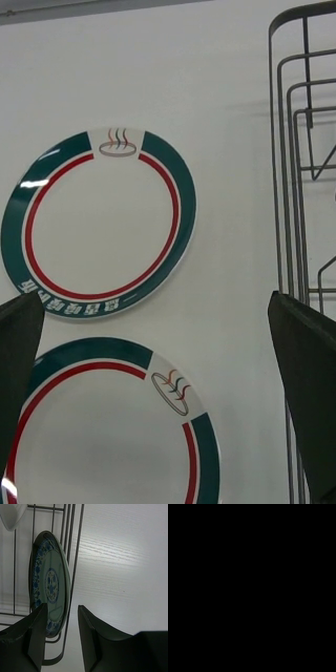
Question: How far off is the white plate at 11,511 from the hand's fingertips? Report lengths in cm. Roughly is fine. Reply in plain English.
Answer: The Euclidean distance from the gripper fingertips to the white plate at 11,511 is 11 centimetres.

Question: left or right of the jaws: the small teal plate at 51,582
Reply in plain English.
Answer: To line up with the small teal plate at 51,582, the gripper must shift left.

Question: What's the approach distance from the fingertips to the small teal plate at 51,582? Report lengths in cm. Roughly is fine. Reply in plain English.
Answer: The along-axis distance from the fingertips to the small teal plate at 51,582 works out to 6 centimetres.

